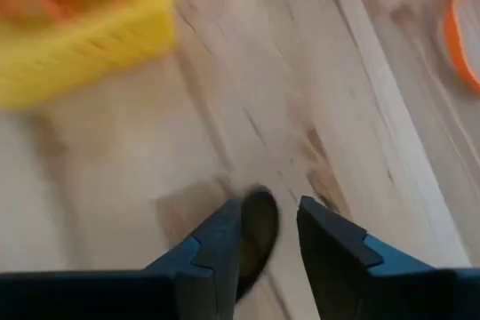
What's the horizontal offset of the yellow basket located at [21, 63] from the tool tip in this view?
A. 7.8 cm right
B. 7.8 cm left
B.
